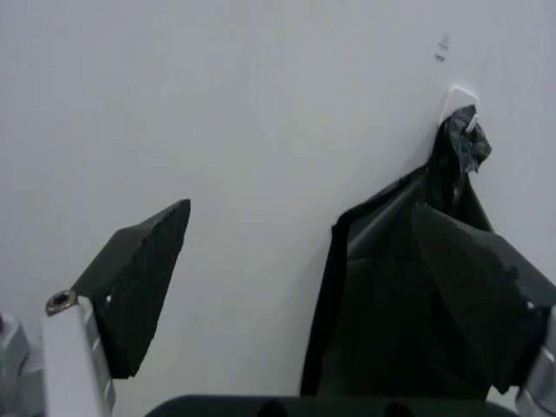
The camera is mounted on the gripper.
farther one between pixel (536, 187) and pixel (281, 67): pixel (536, 187)
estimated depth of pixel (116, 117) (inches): 15
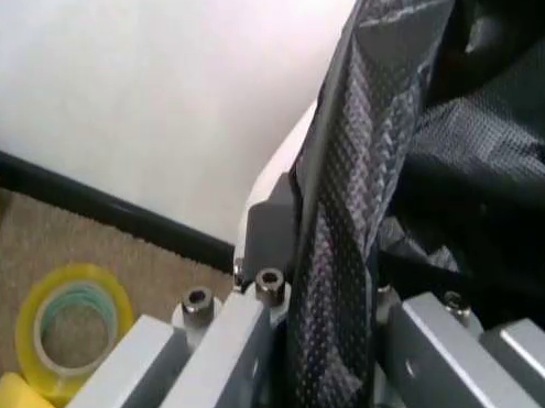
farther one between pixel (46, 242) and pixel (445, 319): pixel (46, 242)
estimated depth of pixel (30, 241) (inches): 18
